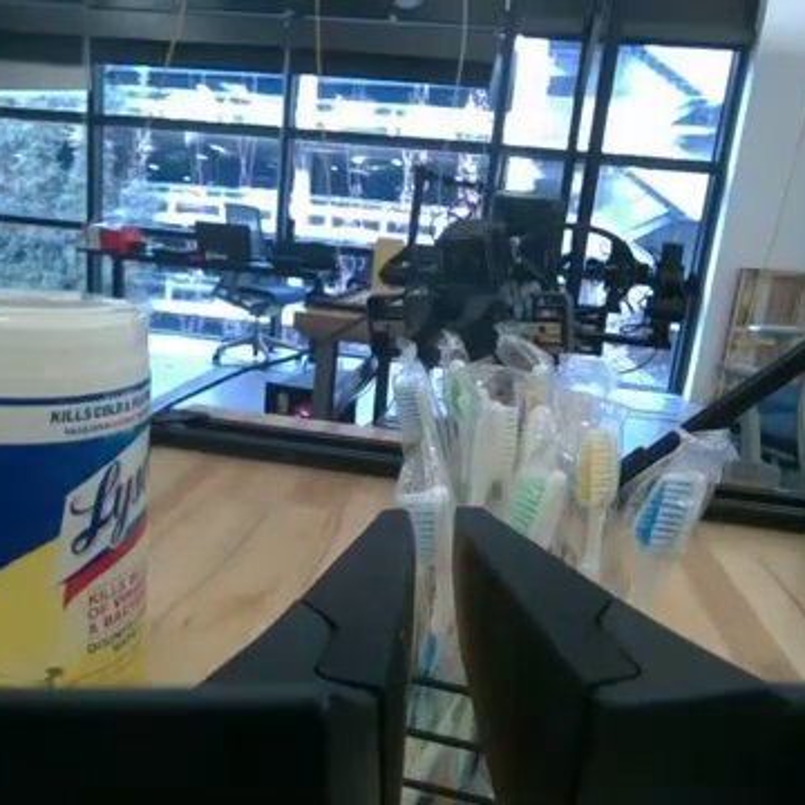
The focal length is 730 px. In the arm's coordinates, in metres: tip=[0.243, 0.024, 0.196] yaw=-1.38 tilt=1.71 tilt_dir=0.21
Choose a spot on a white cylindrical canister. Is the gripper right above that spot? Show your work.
White cylindrical canister: pixel (21, 365)
Where the gripper would land: below the picture
Gap right in the picture ~ -0.148 m
Gap up in the picture ~ 0.178 m
Picture right, in the arm's axes = (cos(yaw), sin(yaw)) = (cos(-1.38), sin(-1.38)) = (0.190, -0.982)
Picture up, in the arm's axes = (-sin(yaw), cos(yaw)) = (0.982, 0.190)
Move = gap right * picture right + gap up * picture up = -0.148 * (0.190, -0.982) + 0.178 * (0.982, 0.190) = (0.147, 0.179) m
Goal = tip + move = (0.243, 0.024) + (0.147, 0.179) = (0.390, 0.203) m
Length of the move = sqrt(0.147**2 + 0.179**2) = 0.232 m
Lined up (within 0.02 m)? 0.232 >= 0.02, so no
